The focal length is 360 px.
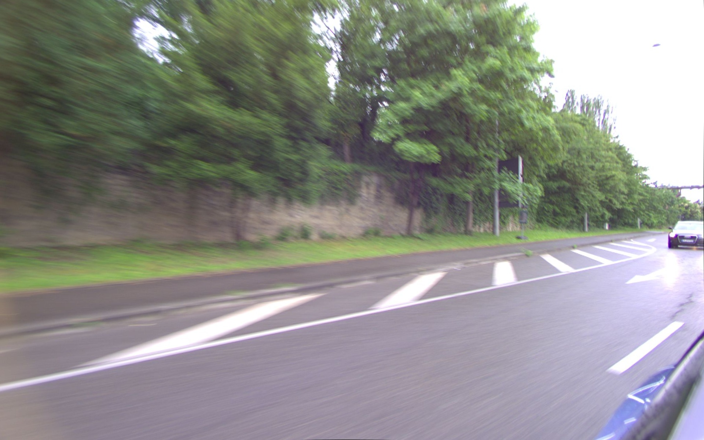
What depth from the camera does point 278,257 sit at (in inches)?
441

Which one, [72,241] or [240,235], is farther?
[240,235]

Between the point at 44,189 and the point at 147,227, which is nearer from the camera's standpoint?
the point at 44,189

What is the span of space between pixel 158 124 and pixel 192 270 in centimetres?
413

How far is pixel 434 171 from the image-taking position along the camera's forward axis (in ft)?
85.2

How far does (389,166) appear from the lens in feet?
71.8

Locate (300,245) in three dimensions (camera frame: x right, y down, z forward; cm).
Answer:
(-182, 109, 1409)

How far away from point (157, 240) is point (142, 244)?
0.71 m

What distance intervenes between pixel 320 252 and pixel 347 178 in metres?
6.26

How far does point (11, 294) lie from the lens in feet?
19.8

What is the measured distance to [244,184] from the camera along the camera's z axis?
9.89 metres

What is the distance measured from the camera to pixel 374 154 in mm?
22218

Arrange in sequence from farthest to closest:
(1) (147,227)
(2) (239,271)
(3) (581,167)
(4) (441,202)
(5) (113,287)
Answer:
(3) (581,167) → (4) (441,202) → (1) (147,227) → (2) (239,271) → (5) (113,287)

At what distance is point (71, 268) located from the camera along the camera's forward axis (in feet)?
26.7

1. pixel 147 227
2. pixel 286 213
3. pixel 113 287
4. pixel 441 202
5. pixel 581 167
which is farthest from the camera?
pixel 581 167

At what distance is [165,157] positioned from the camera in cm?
1229

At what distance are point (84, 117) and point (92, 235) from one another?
4.73 m

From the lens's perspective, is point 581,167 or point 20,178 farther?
point 581,167

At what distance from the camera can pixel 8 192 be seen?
9.80 meters

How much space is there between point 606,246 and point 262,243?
19960mm

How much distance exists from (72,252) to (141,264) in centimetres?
223

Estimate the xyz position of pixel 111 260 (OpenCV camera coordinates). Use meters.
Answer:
(-5.81, 1.05, 8.97)

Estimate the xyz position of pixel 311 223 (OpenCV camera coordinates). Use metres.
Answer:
(-1.65, 0.35, 16.81)
